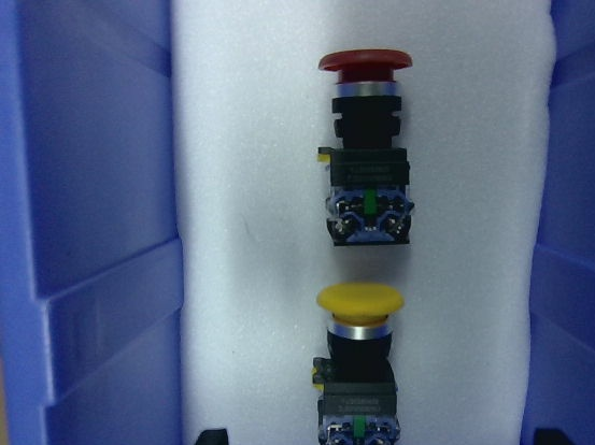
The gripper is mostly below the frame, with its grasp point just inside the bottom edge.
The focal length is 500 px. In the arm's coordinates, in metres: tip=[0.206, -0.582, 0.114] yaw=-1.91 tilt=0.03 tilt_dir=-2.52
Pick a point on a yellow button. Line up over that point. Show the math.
Yellow button: at (355, 303)
Where the gripper would land: (373, 373)
Gap right in the image: about -0.007 m
Gap up in the image: about 0.032 m
Image right, in the arm's axes = (cos(yaw), sin(yaw)) = (cos(-1.91), sin(-1.91)) = (-0.333, -0.943)
Image up, in the arm's axes = (-sin(yaw), cos(yaw)) = (0.943, -0.333)
Move = gap right * image right + gap up * image up = -0.007 * (-0.333, -0.943) + 0.032 * (0.943, -0.333) = (0.033, -0.004) m
New position = tip + move = (0.206, -0.582) + (0.033, -0.004) = (0.239, -0.586) m
Length of the move = sqrt(0.033^2 + (-0.004)^2) = 0.033 m
Already lined up (within 0.02 m)? 0.033 >= 0.02, so no
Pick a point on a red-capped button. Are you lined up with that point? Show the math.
Red-capped button: at (369, 63)
Where the gripper would land: (373, 373)
Gap right in the image: about 0.000 m
Gap up in the image: about 0.128 m
Image right, in the arm's axes = (cos(yaw), sin(yaw)) = (cos(-1.91), sin(-1.91)) = (-0.333, -0.943)
Image up, in the arm's axes = (-sin(yaw), cos(yaw)) = (0.943, -0.333)
Move = gap right * image right + gap up * image up = 0.000 * (-0.333, -0.943) + 0.128 * (0.943, -0.333) = (0.121, -0.043) m
New position = tip + move = (0.206, -0.582) + (0.121, -0.043) = (0.327, -0.625) m
Length of the move = sqrt(0.121^2 + (-0.043)^2) = 0.128 m
Lined up (within 0.02 m)? 0.128 >= 0.02, so no
